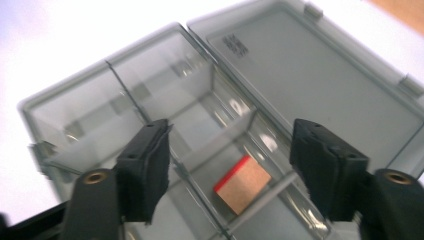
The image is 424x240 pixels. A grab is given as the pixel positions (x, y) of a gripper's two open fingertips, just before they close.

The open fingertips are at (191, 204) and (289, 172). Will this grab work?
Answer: Yes

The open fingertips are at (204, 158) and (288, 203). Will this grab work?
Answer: No

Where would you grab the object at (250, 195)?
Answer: [[196, 199], [282, 169]]

